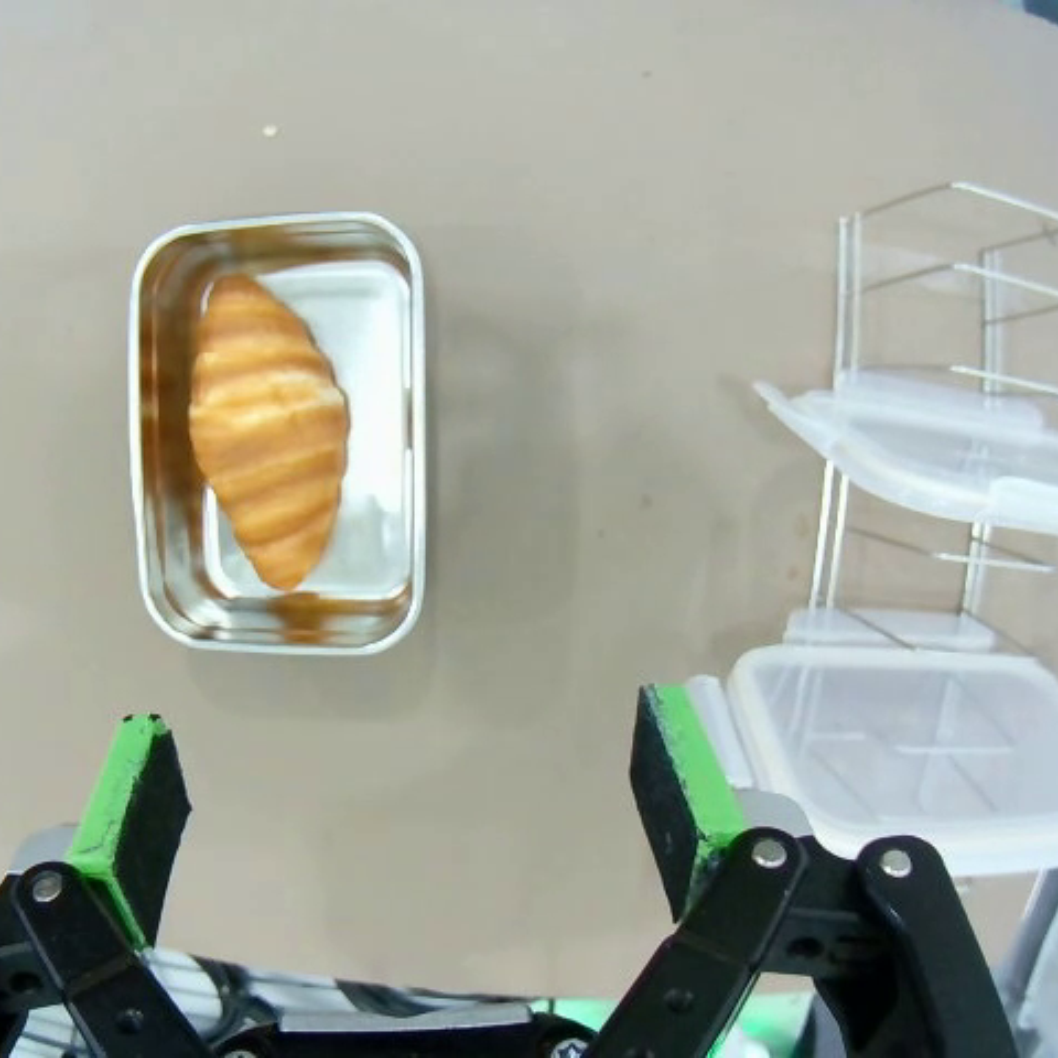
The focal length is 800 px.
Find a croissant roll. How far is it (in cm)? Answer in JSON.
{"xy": [265, 397], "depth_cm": 33.6}
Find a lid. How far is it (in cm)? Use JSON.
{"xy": [966, 750], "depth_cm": 27.3}
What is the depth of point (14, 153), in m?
0.372
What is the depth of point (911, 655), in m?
0.354
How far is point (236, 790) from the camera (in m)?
0.419
